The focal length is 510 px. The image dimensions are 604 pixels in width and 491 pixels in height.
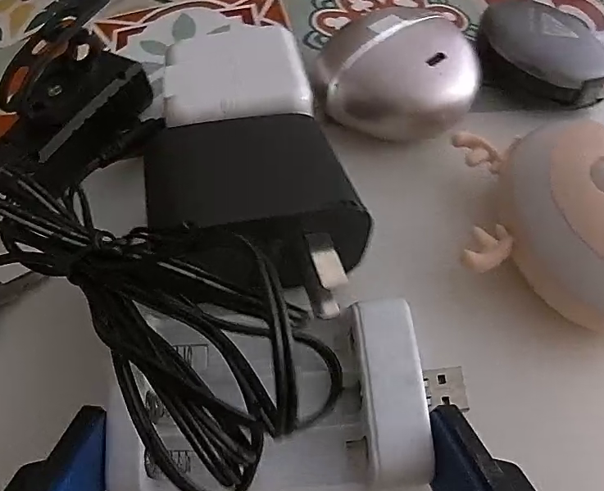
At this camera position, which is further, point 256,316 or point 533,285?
point 533,285

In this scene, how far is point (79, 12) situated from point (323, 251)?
0.364 ft

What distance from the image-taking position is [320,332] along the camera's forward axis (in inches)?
4.68

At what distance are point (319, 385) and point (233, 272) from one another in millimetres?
33

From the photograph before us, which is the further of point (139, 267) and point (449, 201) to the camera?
point (449, 201)

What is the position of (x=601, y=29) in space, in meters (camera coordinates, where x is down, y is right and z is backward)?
(-0.117, 0.161, -0.218)

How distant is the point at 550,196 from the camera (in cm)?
12.7

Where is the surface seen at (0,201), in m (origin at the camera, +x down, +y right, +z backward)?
(-0.013, -0.079, -0.116)

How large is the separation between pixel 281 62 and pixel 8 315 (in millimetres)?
118

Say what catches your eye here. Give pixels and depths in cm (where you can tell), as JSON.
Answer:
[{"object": "black adapter", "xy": [244, 192], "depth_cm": 12.2}, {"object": "USB plug", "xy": [445, 384], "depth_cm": 12.7}, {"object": "white adapter", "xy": [236, 86], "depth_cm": 14.6}, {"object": "dark round case", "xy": [544, 49], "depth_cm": 16.3}, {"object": "silver egg-shaped case", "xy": [397, 74], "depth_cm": 15.2}, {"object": "black cable", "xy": [163, 356]}]

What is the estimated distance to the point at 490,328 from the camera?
138 mm

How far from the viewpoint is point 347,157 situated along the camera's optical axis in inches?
6.60

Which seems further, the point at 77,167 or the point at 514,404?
the point at 77,167

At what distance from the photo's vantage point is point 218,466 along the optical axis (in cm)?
9.7

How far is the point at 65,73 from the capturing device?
152 millimetres

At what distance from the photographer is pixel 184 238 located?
0.372 feet

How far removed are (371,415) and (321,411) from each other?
12 mm

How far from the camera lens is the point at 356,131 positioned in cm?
16.5
